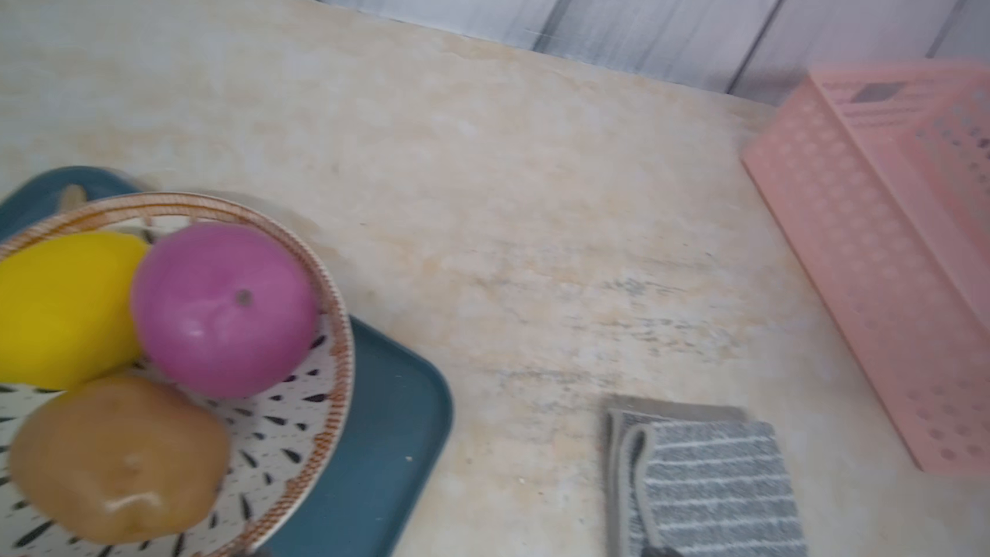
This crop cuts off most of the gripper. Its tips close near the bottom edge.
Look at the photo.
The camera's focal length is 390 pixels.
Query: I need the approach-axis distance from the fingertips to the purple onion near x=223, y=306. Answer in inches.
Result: 3.9 in.
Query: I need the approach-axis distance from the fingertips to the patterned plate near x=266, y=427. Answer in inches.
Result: 4.5 in.
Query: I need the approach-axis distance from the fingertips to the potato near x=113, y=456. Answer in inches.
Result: 2.5 in.
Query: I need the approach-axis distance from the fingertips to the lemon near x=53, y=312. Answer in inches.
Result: 4.1 in.
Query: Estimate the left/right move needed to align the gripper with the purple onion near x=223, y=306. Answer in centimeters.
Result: Left 9.8 cm.
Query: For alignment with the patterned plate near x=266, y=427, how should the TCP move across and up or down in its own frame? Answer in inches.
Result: Left 3.9 in; down 2.4 in.
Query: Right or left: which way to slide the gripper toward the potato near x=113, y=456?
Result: Left.
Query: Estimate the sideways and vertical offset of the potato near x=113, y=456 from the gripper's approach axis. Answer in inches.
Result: Left 5.4 in; down 1.3 in.
